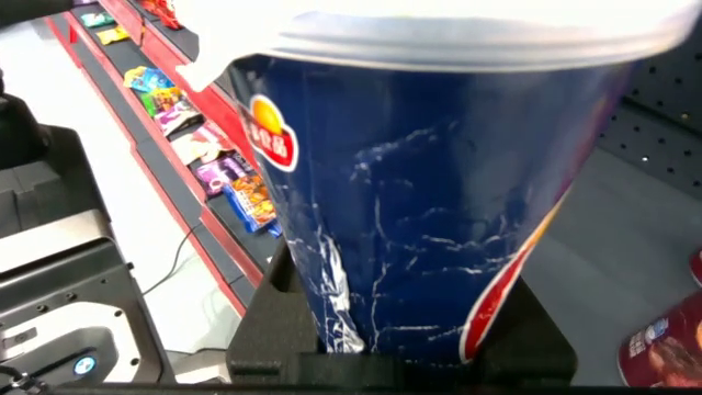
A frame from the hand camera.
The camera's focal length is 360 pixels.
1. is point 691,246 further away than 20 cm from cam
Yes
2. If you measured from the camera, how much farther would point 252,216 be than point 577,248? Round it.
45 cm
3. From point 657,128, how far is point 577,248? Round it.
17 cm
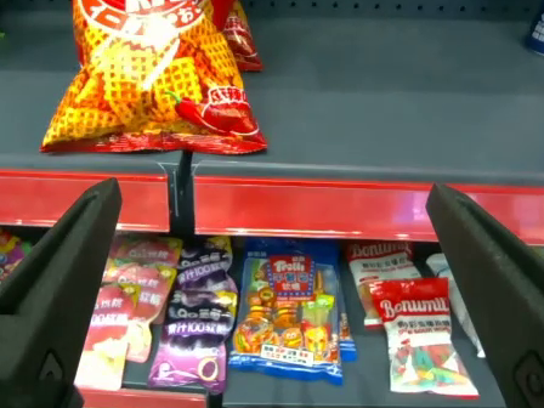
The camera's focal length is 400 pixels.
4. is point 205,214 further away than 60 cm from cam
No
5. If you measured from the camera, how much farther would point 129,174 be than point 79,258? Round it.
17 cm
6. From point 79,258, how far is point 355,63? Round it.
36 cm
